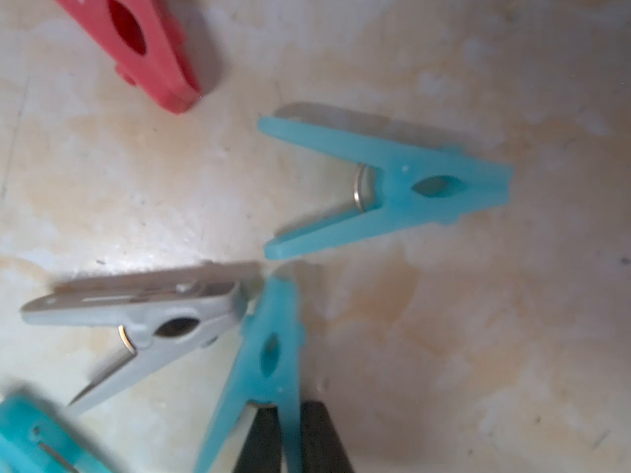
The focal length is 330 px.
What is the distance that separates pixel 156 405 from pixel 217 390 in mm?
19

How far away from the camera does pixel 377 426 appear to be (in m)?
0.10

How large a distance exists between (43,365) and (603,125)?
0.524ft

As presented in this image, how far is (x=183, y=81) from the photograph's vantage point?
0.223 ft

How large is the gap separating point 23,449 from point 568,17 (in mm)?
169

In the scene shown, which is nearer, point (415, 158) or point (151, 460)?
point (415, 158)

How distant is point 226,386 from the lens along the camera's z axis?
9.1cm

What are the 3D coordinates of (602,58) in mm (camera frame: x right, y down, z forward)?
(65, -38, 82)

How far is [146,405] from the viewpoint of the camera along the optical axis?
0.306 ft

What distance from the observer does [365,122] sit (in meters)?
0.08

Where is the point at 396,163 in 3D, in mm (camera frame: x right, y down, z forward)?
(17, -15, 73)

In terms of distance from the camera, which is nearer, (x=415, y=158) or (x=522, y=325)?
(x=415, y=158)

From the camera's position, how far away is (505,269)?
0.298ft

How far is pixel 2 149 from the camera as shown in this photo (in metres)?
0.08

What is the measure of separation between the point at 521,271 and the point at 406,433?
5.3 cm

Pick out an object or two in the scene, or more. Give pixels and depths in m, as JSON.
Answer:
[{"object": "grey clothespin", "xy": [145, 319], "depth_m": 0.079}, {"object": "teal clothespin", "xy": [270, 356], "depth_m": 0.087}]

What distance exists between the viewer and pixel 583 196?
3.47 inches
